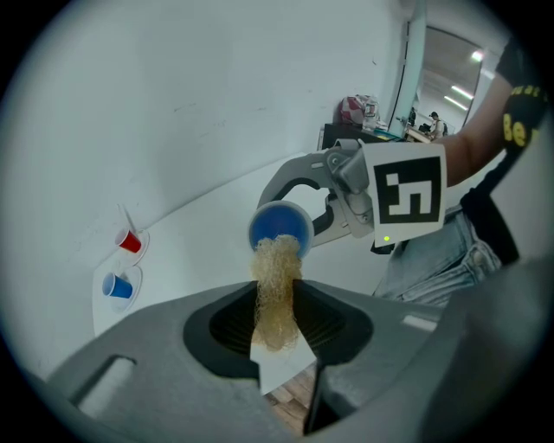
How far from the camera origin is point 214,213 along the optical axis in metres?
0.430

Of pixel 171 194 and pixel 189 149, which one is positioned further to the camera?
pixel 171 194

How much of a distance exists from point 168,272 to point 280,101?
2.404 ft

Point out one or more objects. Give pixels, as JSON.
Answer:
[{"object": "tan mesh scrubber", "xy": [277, 290]}]

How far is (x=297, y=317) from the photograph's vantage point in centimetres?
9.0

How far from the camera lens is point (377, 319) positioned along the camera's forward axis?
0.125 feet

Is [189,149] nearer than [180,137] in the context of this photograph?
No

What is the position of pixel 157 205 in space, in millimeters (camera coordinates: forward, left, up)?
(383, 439, 50)

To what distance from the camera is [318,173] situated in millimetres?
119

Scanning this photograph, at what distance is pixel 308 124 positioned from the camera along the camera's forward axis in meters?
0.597

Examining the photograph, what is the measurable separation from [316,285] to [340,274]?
0.265m

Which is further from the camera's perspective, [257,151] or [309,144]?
[309,144]

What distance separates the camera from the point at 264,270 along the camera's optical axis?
4.05 inches

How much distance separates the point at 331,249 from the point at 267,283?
0.285m

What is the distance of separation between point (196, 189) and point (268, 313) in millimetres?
519

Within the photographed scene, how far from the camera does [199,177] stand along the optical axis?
1.444 feet

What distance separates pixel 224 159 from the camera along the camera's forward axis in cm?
46.2

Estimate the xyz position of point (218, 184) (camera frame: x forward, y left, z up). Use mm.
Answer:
(510, 243, 144)
